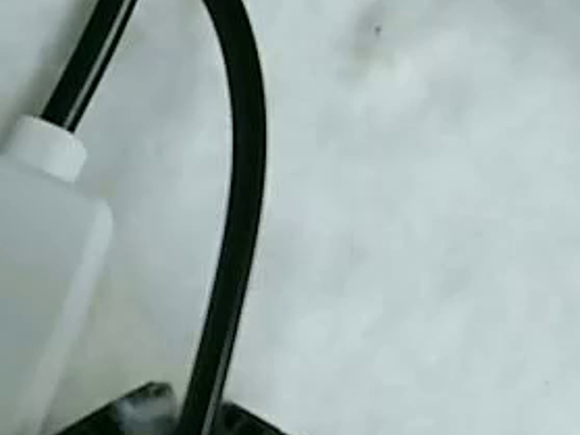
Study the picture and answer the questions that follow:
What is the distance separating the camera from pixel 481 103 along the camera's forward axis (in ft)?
0.49

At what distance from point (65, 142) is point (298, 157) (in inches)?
1.42

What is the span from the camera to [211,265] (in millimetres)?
139

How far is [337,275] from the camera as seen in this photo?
14.2 cm

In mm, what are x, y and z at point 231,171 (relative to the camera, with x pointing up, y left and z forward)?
(6, 8, 129)

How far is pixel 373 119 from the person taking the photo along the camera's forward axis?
14.7 centimetres

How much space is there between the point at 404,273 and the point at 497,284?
15 mm

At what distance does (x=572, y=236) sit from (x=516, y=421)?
30 millimetres

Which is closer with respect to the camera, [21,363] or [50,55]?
[21,363]

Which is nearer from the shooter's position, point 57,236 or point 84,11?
point 57,236

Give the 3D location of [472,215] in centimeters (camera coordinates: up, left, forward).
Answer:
(0.0, -2.8, 14.6)

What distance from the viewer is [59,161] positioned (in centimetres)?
12.6

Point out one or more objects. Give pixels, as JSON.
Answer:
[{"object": "black cord", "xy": [248, 152]}]

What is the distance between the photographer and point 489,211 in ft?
0.48

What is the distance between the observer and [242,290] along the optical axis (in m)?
0.12

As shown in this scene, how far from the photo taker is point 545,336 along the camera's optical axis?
144 millimetres
